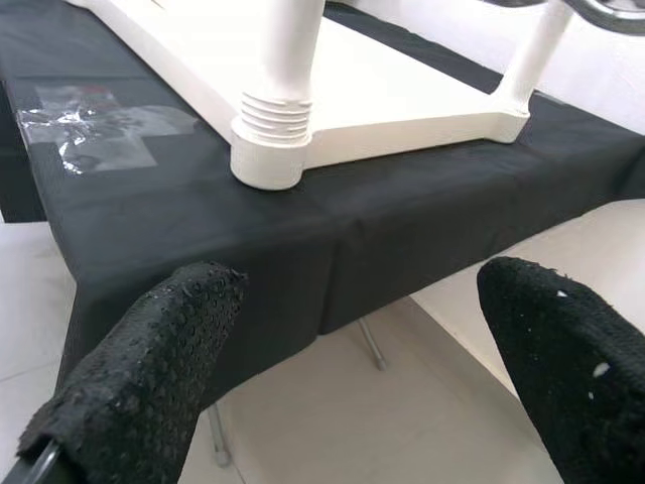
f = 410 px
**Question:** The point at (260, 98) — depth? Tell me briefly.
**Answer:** Maybe 27.1cm.

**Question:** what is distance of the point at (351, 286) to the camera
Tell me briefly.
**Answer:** Approximately 32.8cm.

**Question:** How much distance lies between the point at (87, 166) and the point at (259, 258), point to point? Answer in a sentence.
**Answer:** The distance is about 14.0cm.

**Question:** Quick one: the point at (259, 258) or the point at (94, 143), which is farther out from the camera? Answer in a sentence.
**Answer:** The point at (94, 143) is the more distant one.

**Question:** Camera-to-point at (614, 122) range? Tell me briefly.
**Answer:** Approximately 73.5cm.

